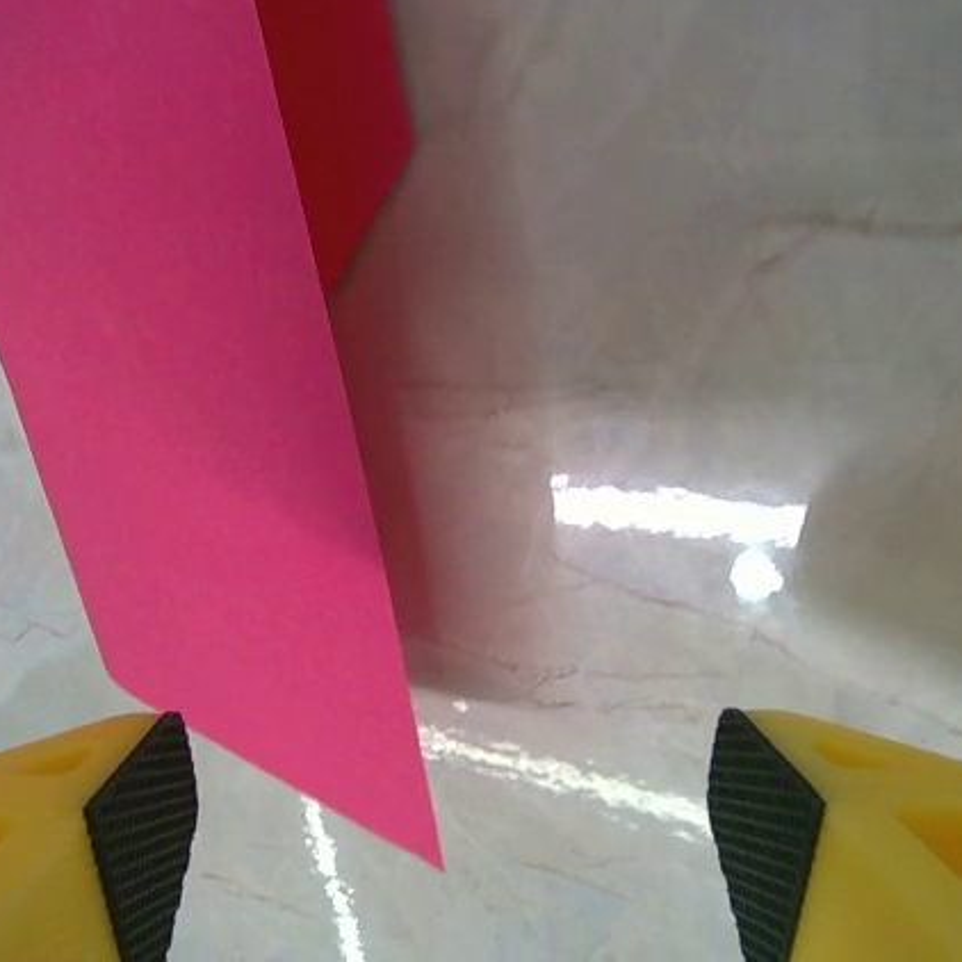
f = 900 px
Prompt: In this picture, how far from the camera is the paper near (x=69, y=21)? Answer in m. Roughly is fine.
Response: 0.12 metres

Prompt: My fingers vs the paper near (x=69, y=21): how far apart, left to right? Answer in m. Roughly is fine.
Response: 0.05 metres to the left

Prompt: Report the paper near (x=69, y=21)'s offset above or below the gripper's aim line in the gripper's frame. Answer in m. Roughly is fine.
Response: 0.07 metres up

